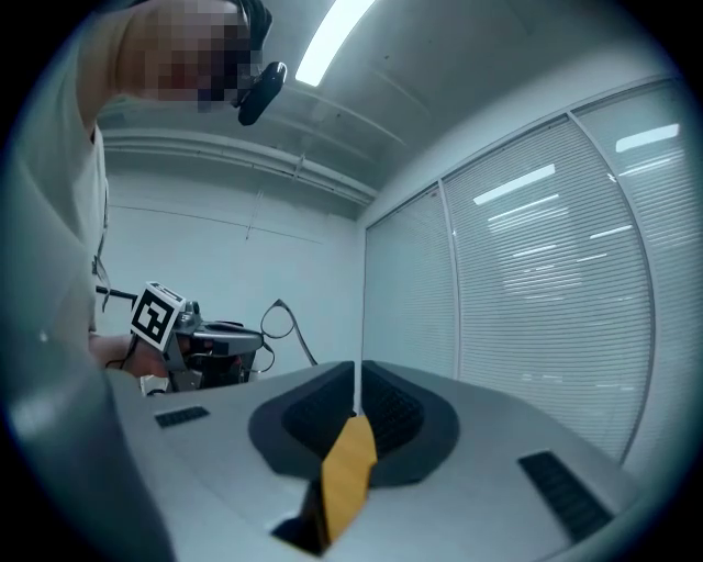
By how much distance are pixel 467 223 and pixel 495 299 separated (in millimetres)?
522

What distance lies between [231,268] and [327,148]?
2.062m

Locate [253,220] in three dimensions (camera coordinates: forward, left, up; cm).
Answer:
(167.0, 118.4, 68.8)

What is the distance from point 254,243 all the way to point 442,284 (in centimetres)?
186.7

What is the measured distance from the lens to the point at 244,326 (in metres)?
1.454

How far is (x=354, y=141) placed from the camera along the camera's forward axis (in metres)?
1.928

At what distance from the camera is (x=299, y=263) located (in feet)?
6.049

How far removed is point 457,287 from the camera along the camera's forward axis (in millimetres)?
969

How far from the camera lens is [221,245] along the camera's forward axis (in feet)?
4.806

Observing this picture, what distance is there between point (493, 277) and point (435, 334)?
536mm

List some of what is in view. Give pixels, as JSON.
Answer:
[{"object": "glasses", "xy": [277, 318]}]

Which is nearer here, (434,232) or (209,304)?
(434,232)

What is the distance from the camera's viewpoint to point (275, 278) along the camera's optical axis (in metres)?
1.690

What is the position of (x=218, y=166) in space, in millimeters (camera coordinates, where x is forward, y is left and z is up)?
(1509, 1774, 1462)

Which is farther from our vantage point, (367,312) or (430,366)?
(367,312)

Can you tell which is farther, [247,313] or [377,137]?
[377,137]

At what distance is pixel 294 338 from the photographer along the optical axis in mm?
1660

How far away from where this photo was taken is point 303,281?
1828 mm
